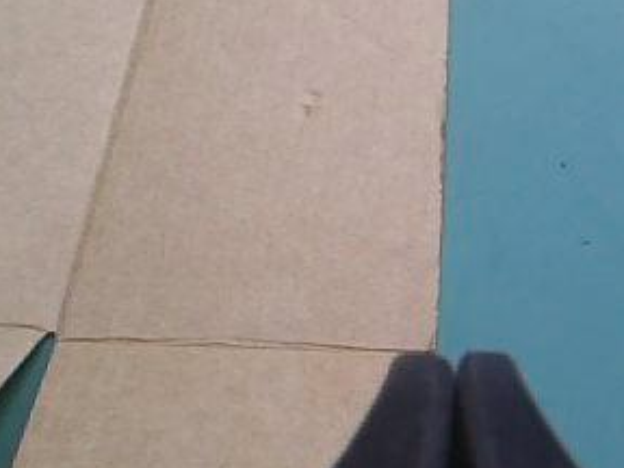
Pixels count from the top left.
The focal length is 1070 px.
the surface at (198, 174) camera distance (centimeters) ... 31.1
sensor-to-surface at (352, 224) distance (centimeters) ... 29.8
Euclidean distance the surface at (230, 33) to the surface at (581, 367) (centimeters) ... 15.5
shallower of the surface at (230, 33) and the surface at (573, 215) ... surface at (573, 215)
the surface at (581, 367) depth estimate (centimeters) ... 27.1
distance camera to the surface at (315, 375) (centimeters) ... 27.2
